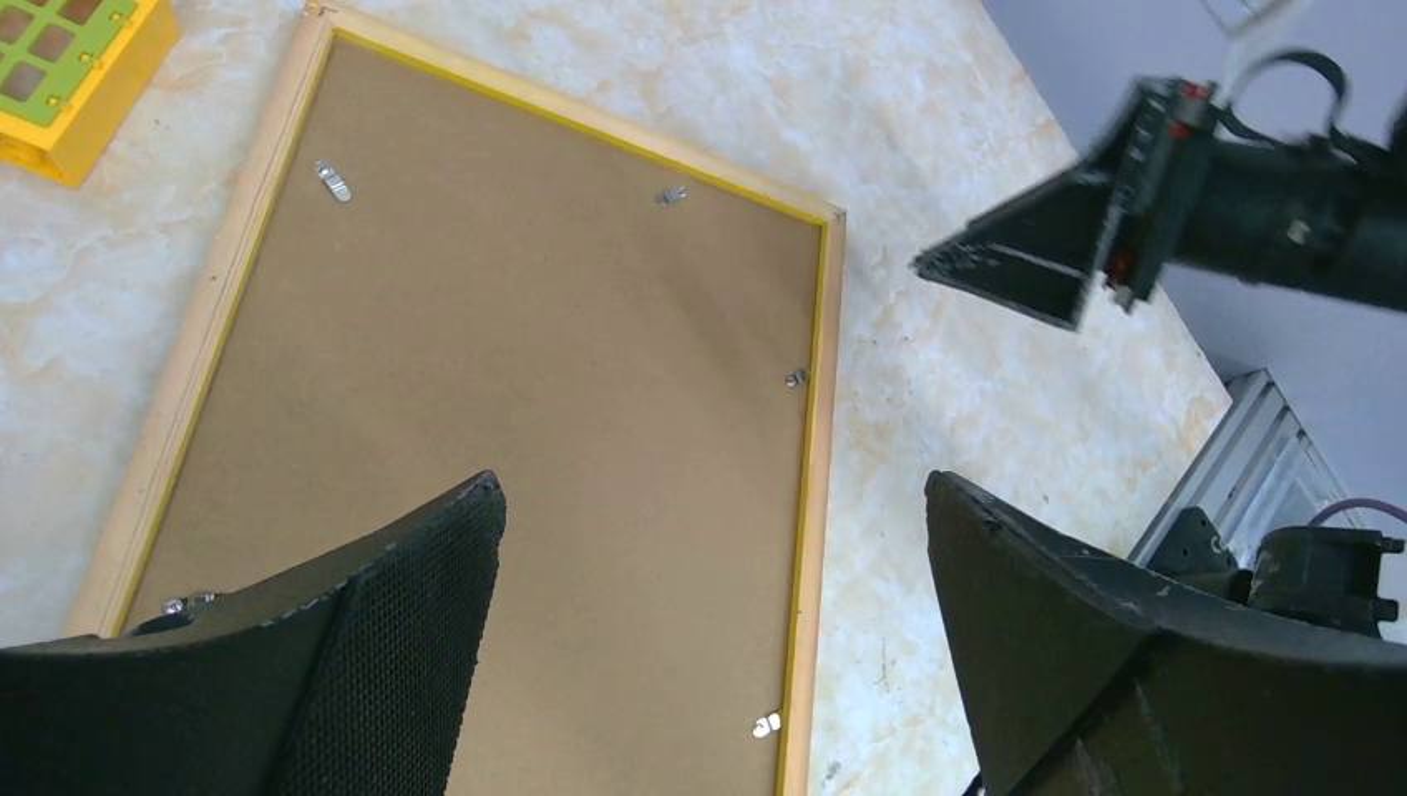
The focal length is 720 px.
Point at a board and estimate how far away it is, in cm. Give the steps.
Position in the image: (525, 322)
Opposite edges: (188, 318), (820, 565)
Size in the image = sqrt((820 - 188)^2 + (565 - 318)^2) = 679 px
True size ≈ 35.0 cm
Distance = focal length * true size / size in the image = 720 * 35.0 / 679 = 37.1 cm
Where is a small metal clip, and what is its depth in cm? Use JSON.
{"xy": [329, 174], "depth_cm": 36.6}
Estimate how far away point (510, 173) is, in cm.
41.0
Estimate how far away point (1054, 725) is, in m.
0.09
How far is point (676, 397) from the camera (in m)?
0.42
